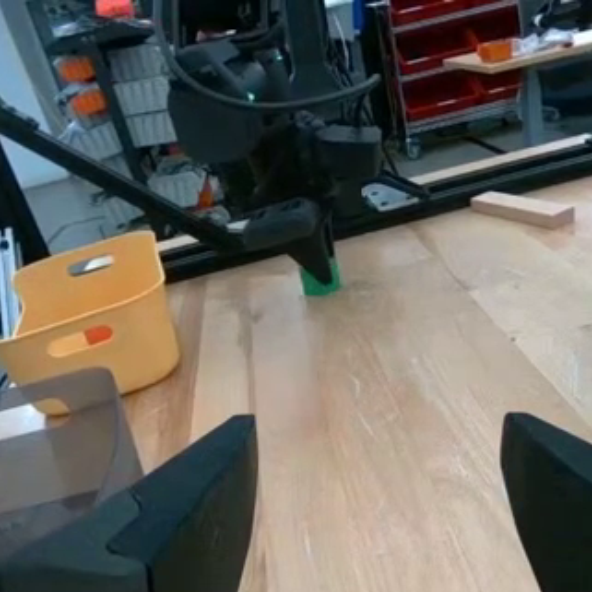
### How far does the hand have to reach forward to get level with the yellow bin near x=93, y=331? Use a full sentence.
Depth-wise, along the approach, the yellow bin near x=93, y=331 lies in front of the fingers by 317 mm.

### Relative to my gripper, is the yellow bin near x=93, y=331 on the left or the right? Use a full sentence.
Relative to the end effector, the yellow bin near x=93, y=331 falls on the left.

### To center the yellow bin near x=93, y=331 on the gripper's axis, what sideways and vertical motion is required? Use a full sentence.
The in-plane displacement from the gripper axis to the yellow bin near x=93, y=331 amounts to 179 mm to the left and 97 mm down.

